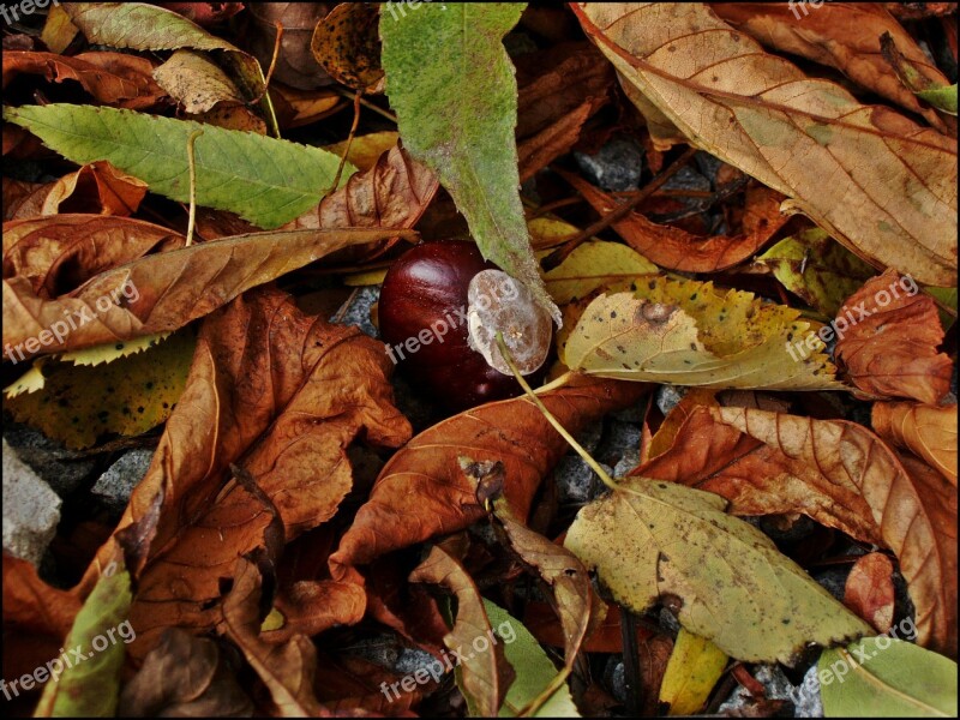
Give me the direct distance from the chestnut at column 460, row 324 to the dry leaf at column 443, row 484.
0.029 meters
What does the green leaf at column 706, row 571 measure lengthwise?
0.048 meters
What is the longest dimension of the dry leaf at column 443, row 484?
0.060 meters
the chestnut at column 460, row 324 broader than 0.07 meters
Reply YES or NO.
NO
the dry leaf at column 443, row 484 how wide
0.021 meters
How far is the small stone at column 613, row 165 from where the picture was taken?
0.284 meters
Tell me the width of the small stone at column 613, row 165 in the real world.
0.010 meters
